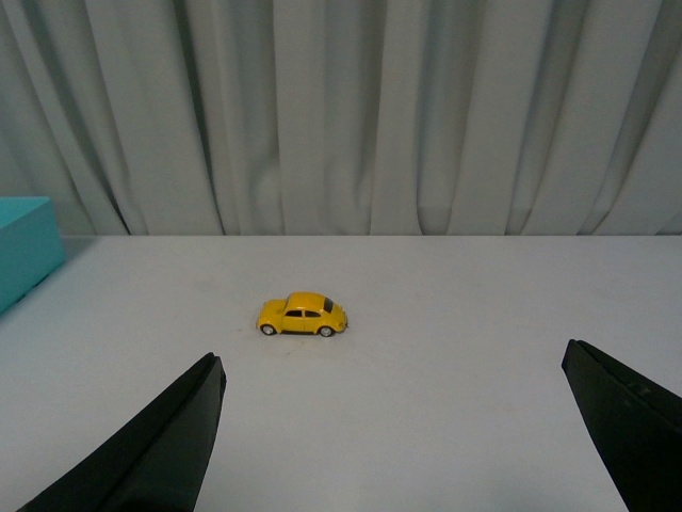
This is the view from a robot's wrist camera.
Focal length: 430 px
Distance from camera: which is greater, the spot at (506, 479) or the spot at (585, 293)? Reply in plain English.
In this photo, of the spot at (506, 479) and the spot at (585, 293), the more distant one is the spot at (585, 293).
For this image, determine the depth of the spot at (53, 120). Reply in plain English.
The spot at (53, 120) sits 58.6 centimeters from the camera.
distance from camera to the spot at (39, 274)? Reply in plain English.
Looking through the camera, the spot at (39, 274) is about 58.6 centimeters away.
